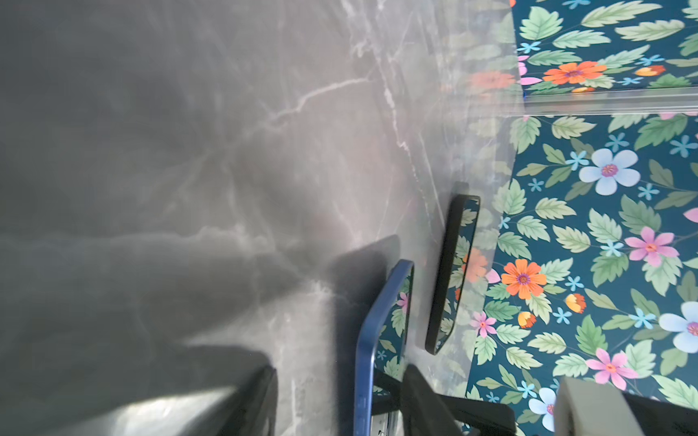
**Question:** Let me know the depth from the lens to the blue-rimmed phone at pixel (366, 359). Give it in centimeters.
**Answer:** 10.7

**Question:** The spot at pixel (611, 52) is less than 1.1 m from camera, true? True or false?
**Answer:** True

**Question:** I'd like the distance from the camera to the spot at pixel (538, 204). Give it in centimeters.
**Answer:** 64.5

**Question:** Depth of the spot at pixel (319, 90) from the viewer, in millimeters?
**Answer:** 93

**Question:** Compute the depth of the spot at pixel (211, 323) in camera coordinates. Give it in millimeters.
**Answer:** 74

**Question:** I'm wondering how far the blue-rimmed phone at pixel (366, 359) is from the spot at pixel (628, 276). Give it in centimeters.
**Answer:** 72.1

